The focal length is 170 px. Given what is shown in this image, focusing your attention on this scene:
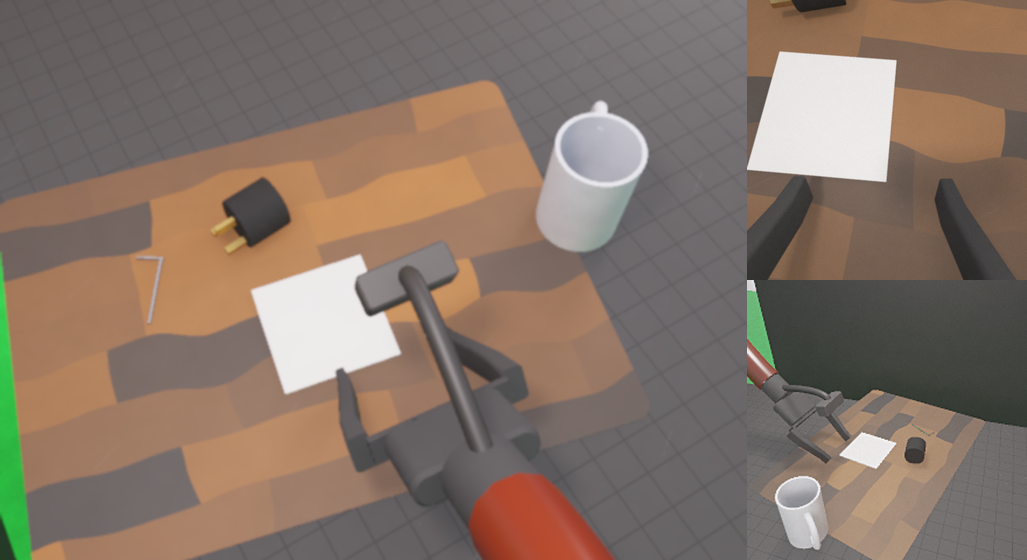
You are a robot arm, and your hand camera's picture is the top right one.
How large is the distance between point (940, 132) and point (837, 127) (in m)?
0.075

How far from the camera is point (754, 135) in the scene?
0.127 meters

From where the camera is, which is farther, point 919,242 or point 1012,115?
point 1012,115

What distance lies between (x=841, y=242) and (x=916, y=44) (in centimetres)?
15.9

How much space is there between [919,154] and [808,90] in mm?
96

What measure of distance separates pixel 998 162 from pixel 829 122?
0.123m

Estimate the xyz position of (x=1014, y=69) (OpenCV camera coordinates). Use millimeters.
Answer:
(103, -57, 141)

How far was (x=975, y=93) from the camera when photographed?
0.136m

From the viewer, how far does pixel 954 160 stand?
0.123m

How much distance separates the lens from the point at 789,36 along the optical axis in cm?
14.9

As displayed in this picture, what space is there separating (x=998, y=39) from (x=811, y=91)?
0.528 feet

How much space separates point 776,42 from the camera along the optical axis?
0.147 m

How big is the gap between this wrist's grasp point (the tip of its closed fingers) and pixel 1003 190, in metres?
0.088

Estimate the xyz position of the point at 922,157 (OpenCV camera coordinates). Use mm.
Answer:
(25, 12, 124)

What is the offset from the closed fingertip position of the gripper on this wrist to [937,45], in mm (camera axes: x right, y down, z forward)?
(51, -109, 40)

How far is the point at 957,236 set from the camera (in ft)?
0.260

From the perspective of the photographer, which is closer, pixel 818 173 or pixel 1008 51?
pixel 818 173

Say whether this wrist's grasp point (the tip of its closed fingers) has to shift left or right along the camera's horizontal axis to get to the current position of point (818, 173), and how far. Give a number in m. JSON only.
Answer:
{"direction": "left", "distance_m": 0.038}

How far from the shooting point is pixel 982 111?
132 mm

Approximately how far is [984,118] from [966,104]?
1.7cm

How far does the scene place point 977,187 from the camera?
0.390 ft

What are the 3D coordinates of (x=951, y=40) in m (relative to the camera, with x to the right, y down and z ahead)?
(0.054, -0.084, 0.148)

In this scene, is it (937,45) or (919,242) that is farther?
(937,45)

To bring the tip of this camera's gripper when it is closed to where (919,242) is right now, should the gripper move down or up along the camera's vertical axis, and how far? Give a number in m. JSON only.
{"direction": "down", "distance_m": 0.034}

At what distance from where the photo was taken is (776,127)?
0.414 ft
